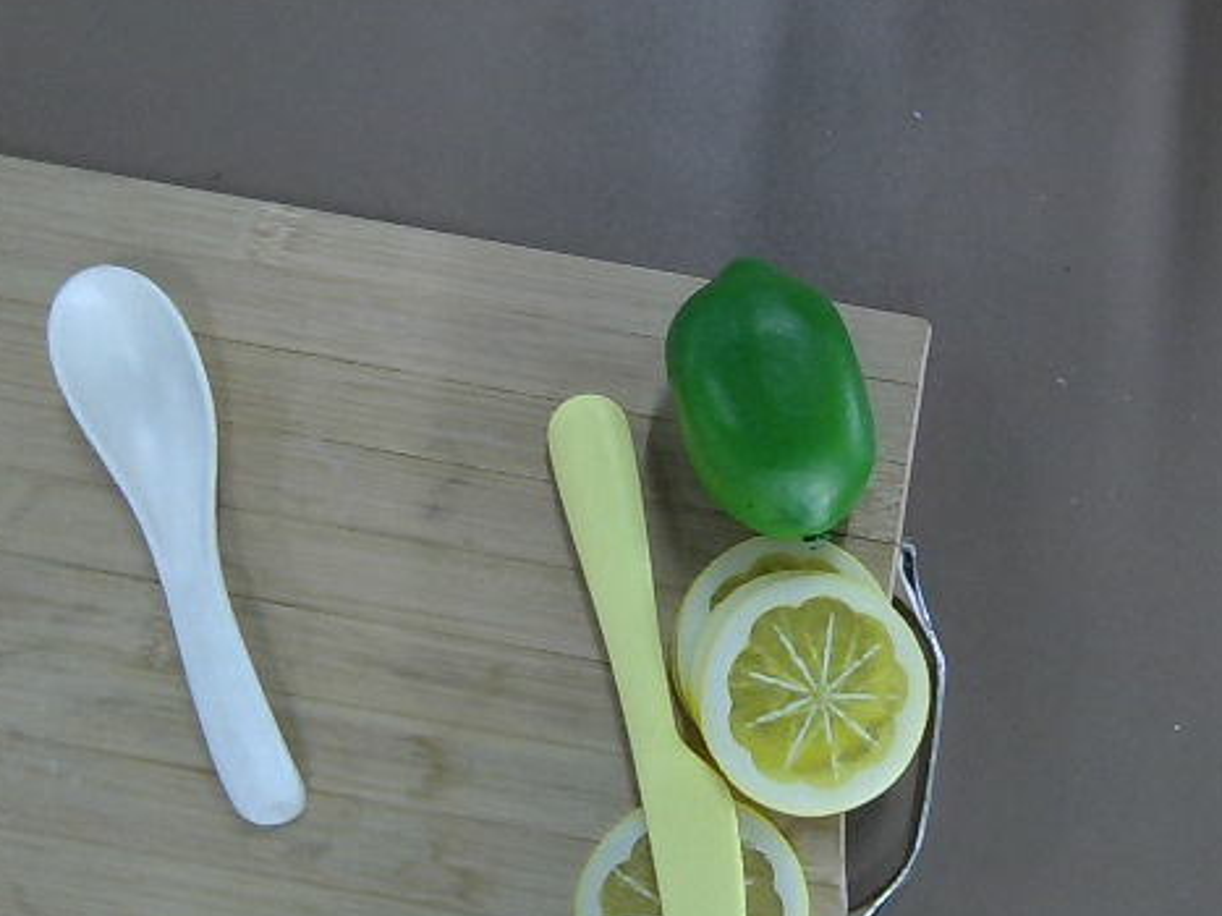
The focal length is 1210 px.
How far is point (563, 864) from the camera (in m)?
0.311
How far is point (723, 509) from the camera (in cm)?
30.6
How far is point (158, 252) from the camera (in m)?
0.341
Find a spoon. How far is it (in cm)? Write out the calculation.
Pixel: (121, 346)
Opposite edges: (89, 270), (303, 805)
Size in the image = sqrt((303 - 89)^2 + (805 - 270)^2) = 576 px
True size: about 15.1 cm
Distance = focal length * true size / size in the image = 1210 * 15.1 / 576 = 31.7 cm
